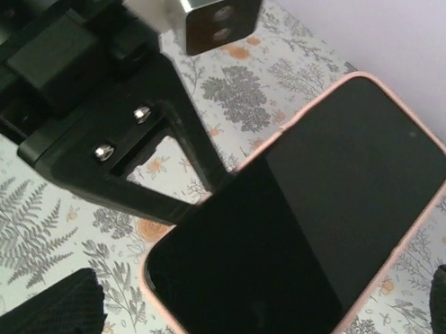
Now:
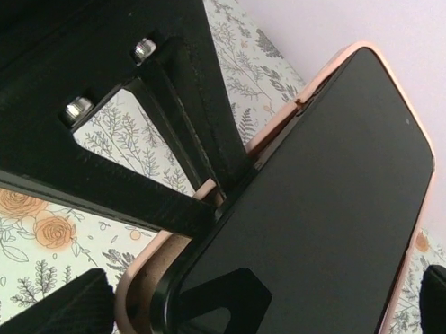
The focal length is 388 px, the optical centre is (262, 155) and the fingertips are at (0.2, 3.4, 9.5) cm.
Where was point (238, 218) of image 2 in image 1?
[214, 212]
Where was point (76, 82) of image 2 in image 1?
[99, 136]
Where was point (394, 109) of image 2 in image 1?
[394, 125]
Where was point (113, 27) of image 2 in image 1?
[120, 104]
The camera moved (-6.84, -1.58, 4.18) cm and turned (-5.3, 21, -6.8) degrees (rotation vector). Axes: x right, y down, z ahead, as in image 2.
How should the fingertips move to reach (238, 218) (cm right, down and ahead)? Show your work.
In image 1: (214, 212)
Lens distortion: small
Without the rotation = (214, 212) rotated by (5.3, -21, 6.8) degrees = (51, 164)
Disparity in x = 51 − 238 = -187 px
Pixels from centre = 51 − 262 = -211 px
Depth = (focal length × move right − pixels from centre × move ahead) ÷ disparity = (388 × (-6.84) − (-211) × 4.18) ÷ (-187) = (-2653.92 − (-881.98)) ÷ (-187) = -1771.94 ÷ (-187) = 9.5 cm
Right of the camera = (x − centre x) × depth ÷ focal length = (238 − 262) × 9.5 ÷ 388 = -0.6 cm
Down from the camera = (y − centre y) × depth ÷ focal length = (218 − 155) × 9.5 ÷ 388 = 1.5 cm
Offset = (right, down, depth) − fingertips = (-0.6, 1.5, 9.5) − (0.2, 3.4, 9.5) = (-0.8, -1.9, 0.0) cm
Is that point where the fingertips would close? maybe
